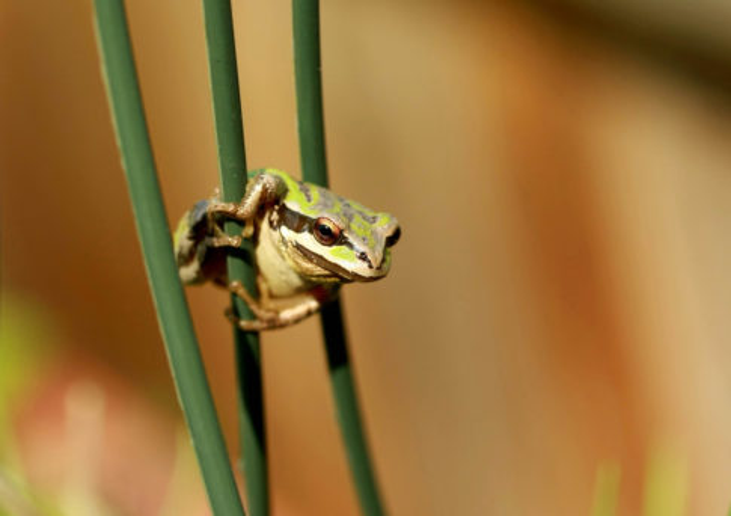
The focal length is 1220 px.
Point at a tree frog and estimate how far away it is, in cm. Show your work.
Position in the image: (285, 245)
Opposite edges: (174, 245), (397, 239)
Size in pixels = sqrt((397 - 174)**2 + (245 - 239)**2) = 223 px
True size ~ 2.8 cm
Distance = focal length * true size / size in pixels = 1220 * 2.8 / 223 = 15.3 cm
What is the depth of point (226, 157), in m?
0.11
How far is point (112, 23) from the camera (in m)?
0.10
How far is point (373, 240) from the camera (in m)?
0.15
